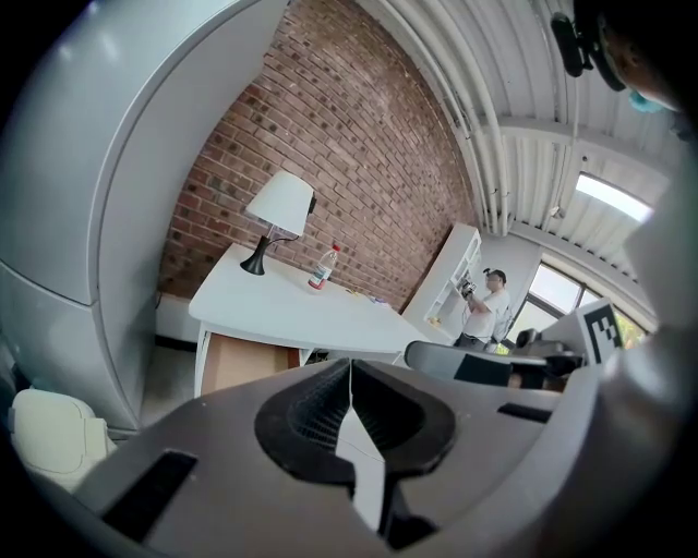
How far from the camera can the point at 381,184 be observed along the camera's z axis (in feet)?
3.410

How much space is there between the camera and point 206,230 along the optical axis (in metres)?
0.630

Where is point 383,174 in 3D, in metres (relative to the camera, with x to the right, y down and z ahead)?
(0.238, -0.707, 1.012)

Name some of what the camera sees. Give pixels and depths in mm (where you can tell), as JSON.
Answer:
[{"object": "person", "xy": [485, 306]}, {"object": "drawer", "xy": [250, 363], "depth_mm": 460}]

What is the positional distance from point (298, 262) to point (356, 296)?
430mm

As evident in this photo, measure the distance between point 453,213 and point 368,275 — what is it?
54.02 inches

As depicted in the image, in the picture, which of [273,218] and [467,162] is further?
[467,162]

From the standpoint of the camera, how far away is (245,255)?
26.49 inches

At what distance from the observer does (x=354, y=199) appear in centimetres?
99.4

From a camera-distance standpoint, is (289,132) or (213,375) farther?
(289,132)

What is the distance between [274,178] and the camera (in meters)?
0.461

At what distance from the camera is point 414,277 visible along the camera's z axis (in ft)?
5.920

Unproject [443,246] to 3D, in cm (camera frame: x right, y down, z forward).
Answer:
(118.4, -38.8, 187.9)

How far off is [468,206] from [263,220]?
244.9 centimetres

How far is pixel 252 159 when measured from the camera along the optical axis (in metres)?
0.607

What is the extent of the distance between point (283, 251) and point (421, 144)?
1.332 meters

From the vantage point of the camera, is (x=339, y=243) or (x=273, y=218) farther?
(x=339, y=243)

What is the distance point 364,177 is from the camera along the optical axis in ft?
3.127
